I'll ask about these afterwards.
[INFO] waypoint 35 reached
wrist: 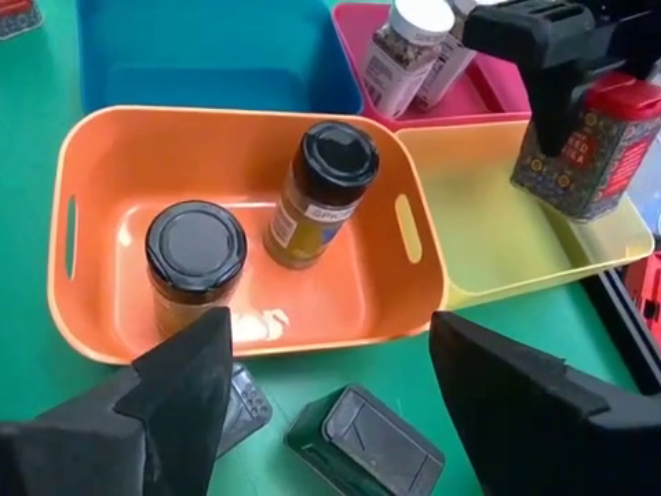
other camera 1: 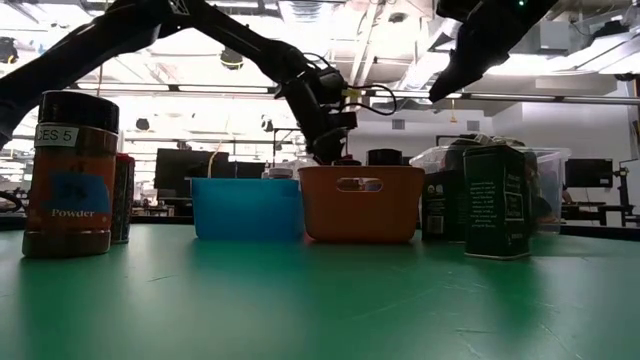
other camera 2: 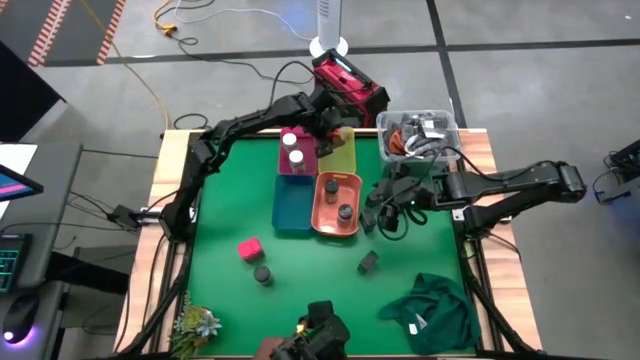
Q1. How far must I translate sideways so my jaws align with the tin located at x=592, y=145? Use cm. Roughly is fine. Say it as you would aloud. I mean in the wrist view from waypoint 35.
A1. Eighteen centimetres to the right.

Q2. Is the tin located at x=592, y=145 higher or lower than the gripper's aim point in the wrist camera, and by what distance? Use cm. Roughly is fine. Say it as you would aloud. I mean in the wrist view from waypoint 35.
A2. Two centimetres up.

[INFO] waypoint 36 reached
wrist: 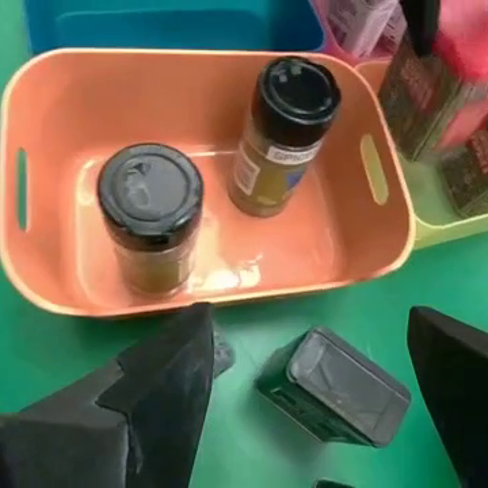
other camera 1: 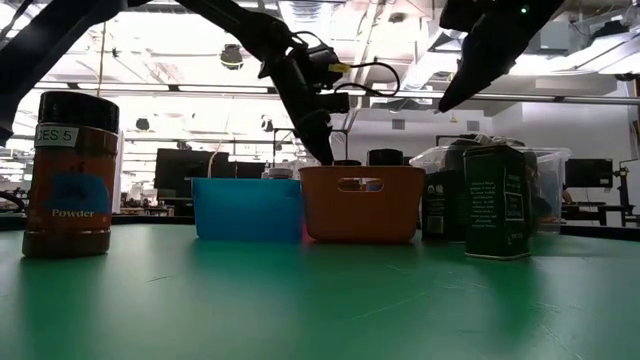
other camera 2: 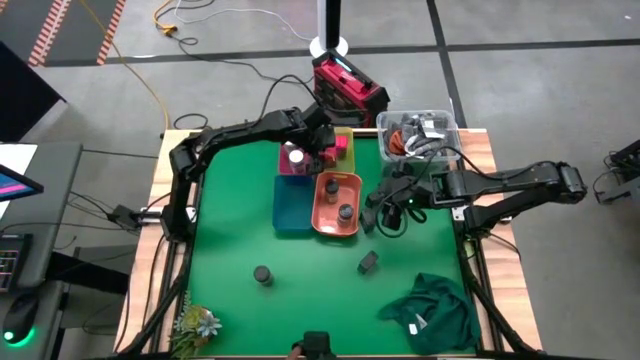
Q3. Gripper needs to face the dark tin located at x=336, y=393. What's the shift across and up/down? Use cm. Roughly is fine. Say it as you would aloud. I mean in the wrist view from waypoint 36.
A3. Two centimetres to the right, then seven centimetres down.

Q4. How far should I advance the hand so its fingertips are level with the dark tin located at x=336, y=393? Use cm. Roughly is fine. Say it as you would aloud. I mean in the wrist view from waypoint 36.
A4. Six centimetres.

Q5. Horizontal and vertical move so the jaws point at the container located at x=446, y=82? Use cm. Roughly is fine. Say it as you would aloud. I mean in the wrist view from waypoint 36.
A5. Nine centimetres to the right, then six centimetres up.

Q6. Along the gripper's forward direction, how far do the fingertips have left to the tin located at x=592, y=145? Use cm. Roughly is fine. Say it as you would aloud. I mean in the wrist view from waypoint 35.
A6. Eighteen centimetres.

